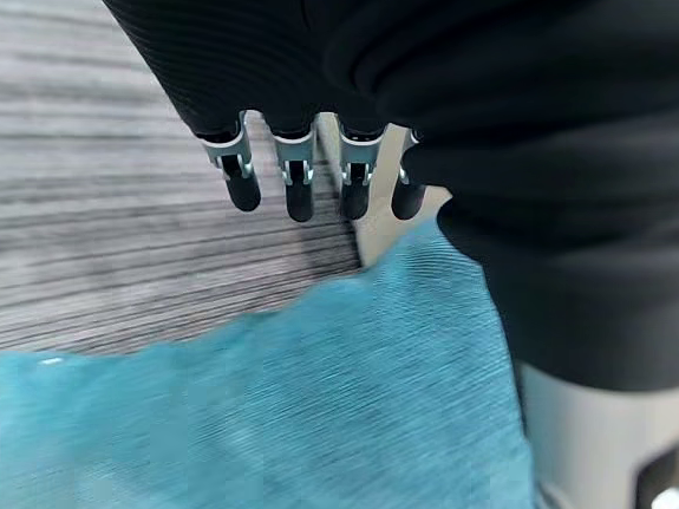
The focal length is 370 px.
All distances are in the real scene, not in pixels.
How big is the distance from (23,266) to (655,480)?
0.847 feet

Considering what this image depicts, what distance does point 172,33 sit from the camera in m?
0.072

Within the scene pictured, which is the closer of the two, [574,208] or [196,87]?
[574,208]

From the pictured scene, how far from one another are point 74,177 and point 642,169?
252mm

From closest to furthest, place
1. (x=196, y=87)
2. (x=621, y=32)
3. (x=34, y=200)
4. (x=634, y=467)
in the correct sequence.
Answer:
(x=621, y=32)
(x=634, y=467)
(x=196, y=87)
(x=34, y=200)

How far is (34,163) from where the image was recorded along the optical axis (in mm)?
206

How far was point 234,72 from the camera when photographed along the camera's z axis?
82 millimetres

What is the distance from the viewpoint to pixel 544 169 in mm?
50

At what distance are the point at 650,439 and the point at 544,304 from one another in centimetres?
2.8

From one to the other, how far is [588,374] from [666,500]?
0.029 metres

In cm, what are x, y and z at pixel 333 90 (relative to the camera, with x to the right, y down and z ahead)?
(-0.1, -3.6, 8.4)

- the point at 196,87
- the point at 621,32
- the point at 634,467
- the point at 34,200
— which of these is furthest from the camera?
the point at 34,200

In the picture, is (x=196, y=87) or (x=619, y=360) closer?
(x=619, y=360)

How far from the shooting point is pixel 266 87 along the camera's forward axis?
3.37 inches

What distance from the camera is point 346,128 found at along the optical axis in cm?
14.3

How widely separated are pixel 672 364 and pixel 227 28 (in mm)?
91

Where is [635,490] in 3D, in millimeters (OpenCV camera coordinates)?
(52, 42, 62)

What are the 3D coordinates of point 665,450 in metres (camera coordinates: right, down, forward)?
(0.054, 0.033, 0.058)

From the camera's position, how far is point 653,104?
4.3cm

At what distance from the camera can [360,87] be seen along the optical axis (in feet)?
0.229

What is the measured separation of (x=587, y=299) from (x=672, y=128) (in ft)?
0.080

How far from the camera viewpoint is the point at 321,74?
0.079 m

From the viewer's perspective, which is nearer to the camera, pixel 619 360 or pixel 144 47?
pixel 619 360
